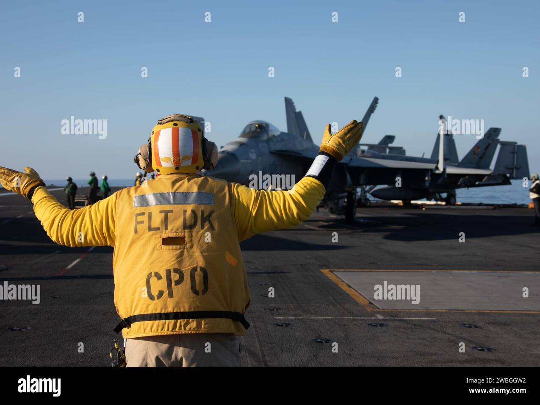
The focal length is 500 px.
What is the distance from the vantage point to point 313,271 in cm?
1106

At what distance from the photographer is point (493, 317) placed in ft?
24.4

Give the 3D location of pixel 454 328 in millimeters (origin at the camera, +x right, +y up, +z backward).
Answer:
(2502, -1711, -6827)

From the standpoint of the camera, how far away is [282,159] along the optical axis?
19.1m

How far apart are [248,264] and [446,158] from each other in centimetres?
1645

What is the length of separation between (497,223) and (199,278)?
2432cm

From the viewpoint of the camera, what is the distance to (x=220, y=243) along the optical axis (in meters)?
2.70

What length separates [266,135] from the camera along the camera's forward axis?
1900 cm

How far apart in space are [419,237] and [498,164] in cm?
2304

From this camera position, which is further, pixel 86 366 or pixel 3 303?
pixel 3 303

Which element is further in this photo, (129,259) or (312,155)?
(312,155)

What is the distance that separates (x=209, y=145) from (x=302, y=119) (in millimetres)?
26841

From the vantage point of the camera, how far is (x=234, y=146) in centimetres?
1775

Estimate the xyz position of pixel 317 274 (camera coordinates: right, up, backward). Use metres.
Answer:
(1.00, -1.53, -10.71)

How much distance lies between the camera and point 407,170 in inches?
949

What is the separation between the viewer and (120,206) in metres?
2.81

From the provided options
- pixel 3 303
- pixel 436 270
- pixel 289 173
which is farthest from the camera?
pixel 289 173

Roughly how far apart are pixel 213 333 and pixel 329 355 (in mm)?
3309

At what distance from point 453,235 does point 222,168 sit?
907 cm

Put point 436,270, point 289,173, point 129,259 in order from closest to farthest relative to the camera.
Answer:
1. point 129,259
2. point 436,270
3. point 289,173

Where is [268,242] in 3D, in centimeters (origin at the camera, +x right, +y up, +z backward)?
(-5, -127, -1619)

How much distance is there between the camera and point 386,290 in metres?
9.07

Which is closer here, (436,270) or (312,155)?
(436,270)
